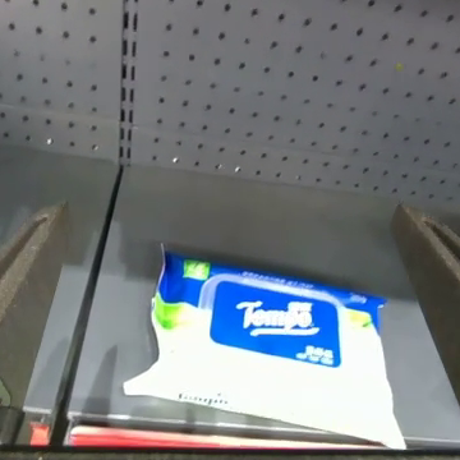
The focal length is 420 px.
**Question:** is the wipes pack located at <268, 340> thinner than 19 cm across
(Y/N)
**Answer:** Y

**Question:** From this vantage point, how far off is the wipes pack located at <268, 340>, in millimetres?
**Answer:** The depth is 298 mm.

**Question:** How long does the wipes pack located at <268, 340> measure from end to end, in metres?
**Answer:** Estimated 0.177 m.

